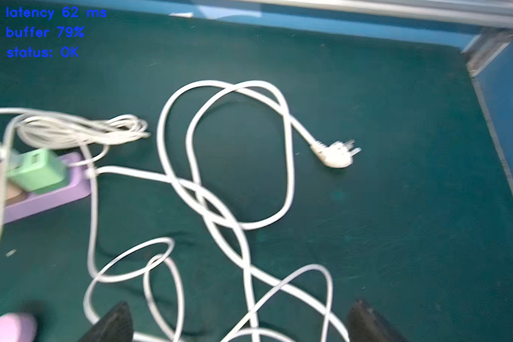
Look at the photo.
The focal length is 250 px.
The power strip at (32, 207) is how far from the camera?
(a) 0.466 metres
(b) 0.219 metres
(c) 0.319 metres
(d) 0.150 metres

(c) 0.319 metres

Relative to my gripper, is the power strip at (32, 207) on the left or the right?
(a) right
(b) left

(b) left

